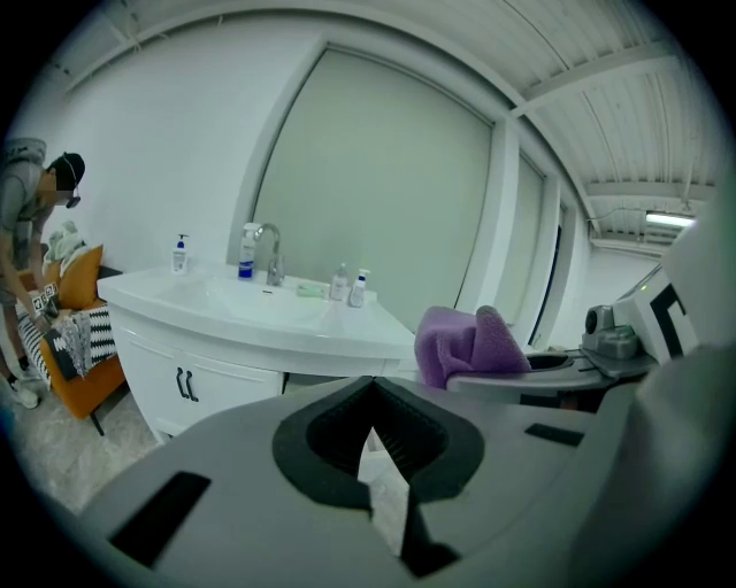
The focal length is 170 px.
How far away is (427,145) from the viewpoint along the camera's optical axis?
968mm

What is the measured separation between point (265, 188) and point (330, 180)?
1.227 feet

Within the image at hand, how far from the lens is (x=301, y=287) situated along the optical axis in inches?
28.08

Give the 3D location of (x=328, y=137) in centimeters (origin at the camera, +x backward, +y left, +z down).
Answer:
(-80.8, 24.8, -91.6)

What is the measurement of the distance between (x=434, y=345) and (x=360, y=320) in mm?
476

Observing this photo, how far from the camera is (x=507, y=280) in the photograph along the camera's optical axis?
1.455 meters

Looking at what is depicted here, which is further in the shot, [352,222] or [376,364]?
[352,222]

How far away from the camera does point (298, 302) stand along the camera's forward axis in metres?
0.682

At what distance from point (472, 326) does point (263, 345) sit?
1.281 feet

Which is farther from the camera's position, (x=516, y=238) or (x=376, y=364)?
(x=516, y=238)

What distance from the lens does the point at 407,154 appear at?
95.4 cm

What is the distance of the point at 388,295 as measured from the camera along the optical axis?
3.803ft

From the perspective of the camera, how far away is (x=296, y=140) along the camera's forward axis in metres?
0.767

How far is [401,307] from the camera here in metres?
1.211

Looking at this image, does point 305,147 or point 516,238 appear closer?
point 305,147

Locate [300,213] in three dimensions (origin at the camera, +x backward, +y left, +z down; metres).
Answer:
(-0.887, 0.391, -0.445)

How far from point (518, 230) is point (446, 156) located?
1.035m

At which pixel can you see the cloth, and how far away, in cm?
(467, 341), 11.6 cm
